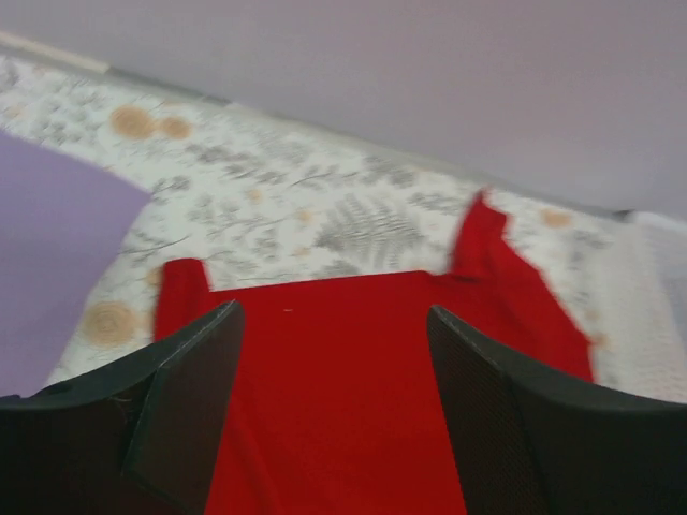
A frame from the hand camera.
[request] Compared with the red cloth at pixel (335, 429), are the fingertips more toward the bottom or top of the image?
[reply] The fingertips are nearer the top of the image than the red cloth at pixel (335, 429).
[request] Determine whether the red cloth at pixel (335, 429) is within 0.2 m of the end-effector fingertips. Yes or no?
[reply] no
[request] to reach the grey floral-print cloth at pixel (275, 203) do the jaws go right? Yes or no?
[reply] no
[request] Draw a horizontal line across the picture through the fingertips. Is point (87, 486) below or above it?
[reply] Point (87, 486) appears below the fingertips in the picture.
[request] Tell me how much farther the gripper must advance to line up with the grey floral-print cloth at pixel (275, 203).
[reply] About 241 mm along the axis.
